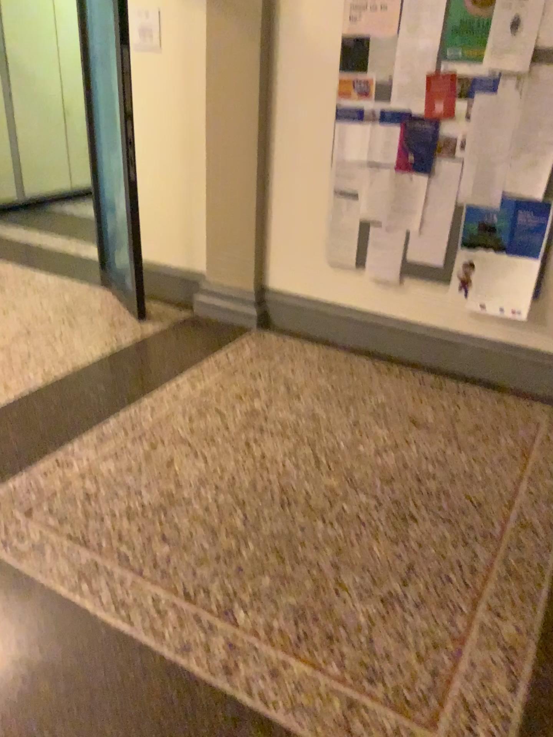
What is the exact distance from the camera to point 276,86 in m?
3.42

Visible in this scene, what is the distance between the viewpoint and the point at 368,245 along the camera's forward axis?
11.3ft

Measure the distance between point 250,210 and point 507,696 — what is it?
2.82 m

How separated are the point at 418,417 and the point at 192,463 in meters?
1.16

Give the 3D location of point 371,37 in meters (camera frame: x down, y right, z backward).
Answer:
(-1.61, 0.48, -3.05)

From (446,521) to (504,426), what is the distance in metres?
0.86

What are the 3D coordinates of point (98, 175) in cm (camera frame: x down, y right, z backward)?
(-130, -125, -432)

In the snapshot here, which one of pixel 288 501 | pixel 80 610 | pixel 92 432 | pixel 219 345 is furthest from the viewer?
pixel 219 345

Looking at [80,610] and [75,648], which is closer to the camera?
[75,648]

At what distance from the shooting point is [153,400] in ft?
10.3

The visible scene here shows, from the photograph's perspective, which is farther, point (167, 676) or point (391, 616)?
point (391, 616)

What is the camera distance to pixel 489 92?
2.87 metres

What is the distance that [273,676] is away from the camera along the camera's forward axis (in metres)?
1.72

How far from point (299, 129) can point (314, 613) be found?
2577 mm

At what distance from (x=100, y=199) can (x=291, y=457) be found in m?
2.66

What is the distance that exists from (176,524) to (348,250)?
1926 mm

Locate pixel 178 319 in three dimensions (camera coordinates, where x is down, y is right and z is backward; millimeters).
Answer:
(-276, -652, -4137)

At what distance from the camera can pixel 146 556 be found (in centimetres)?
213

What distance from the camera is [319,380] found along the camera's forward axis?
3.41 meters

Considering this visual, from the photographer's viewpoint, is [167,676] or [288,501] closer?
[167,676]

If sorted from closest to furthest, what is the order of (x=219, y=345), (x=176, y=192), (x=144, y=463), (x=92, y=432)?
(x=144, y=463), (x=92, y=432), (x=219, y=345), (x=176, y=192)

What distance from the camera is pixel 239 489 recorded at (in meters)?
2.50

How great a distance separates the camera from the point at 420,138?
3.10m
